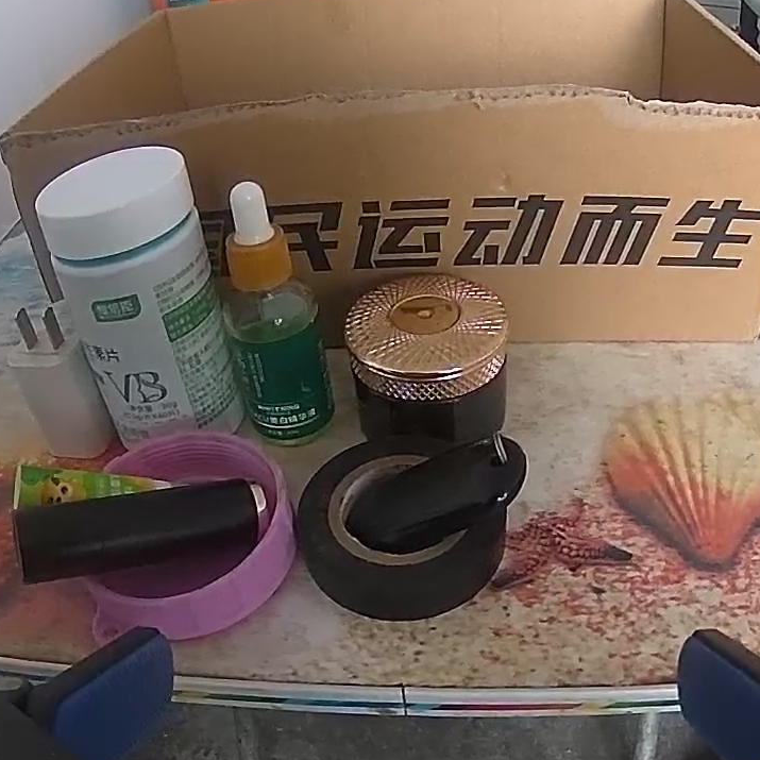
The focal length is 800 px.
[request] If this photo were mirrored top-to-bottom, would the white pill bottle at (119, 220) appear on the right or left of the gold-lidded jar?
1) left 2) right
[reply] 1)
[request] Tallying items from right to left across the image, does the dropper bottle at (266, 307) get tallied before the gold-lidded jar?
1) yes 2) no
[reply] 2)
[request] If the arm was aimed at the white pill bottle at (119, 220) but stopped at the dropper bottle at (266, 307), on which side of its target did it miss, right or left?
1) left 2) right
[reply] 2)
